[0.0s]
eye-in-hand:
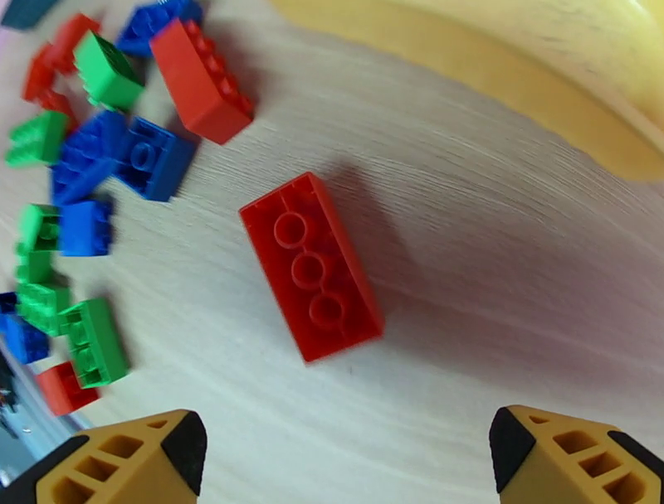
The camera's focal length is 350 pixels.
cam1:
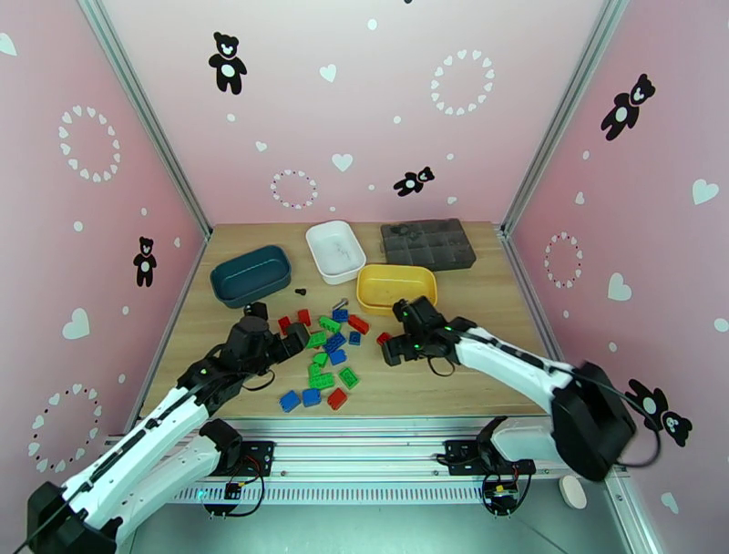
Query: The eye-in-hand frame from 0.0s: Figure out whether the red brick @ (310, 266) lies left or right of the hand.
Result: left
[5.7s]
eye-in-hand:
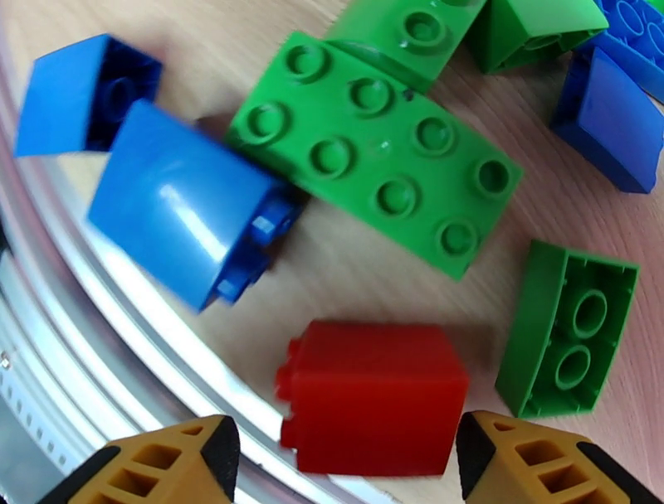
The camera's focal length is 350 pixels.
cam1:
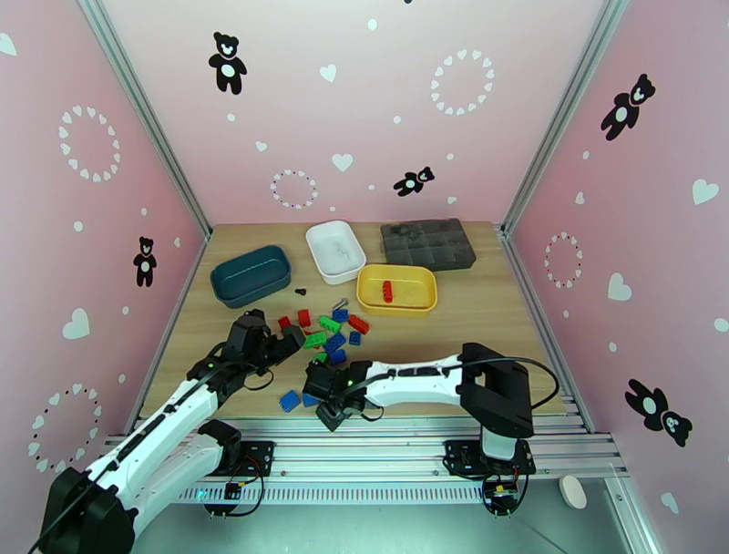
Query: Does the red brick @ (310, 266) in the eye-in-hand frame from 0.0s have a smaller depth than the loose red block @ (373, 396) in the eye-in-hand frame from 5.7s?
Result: Nope.
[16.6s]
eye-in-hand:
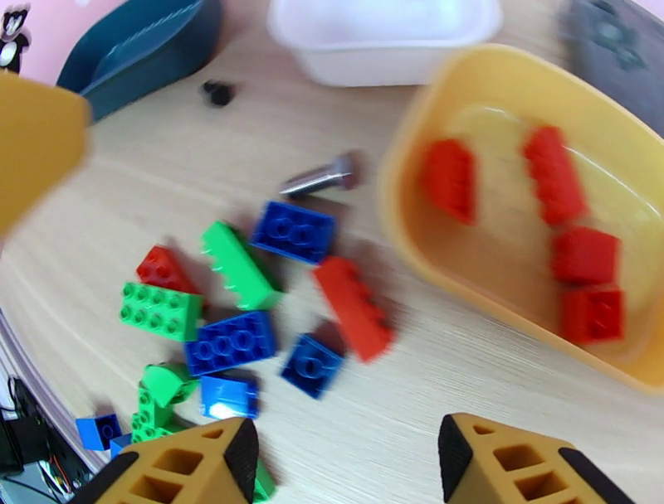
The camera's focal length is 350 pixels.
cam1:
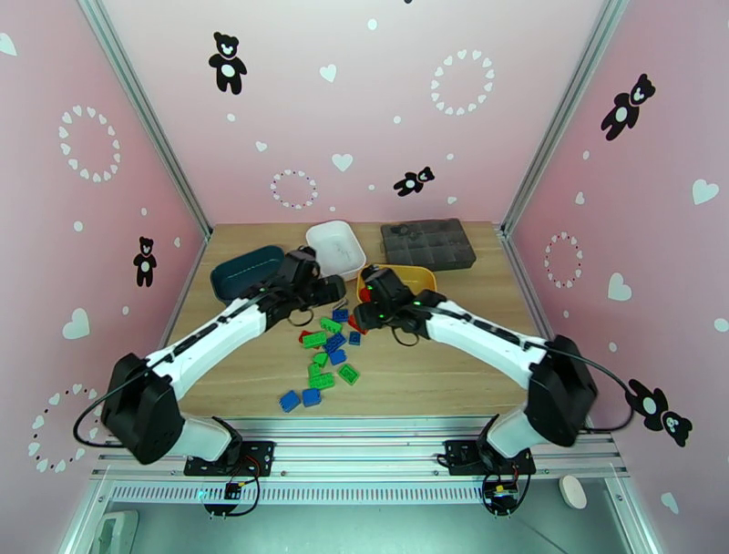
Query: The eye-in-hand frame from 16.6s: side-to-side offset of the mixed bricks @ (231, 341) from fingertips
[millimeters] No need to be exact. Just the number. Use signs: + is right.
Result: -75
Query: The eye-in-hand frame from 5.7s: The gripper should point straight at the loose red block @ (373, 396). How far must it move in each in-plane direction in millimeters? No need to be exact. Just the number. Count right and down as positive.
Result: [4, -27]
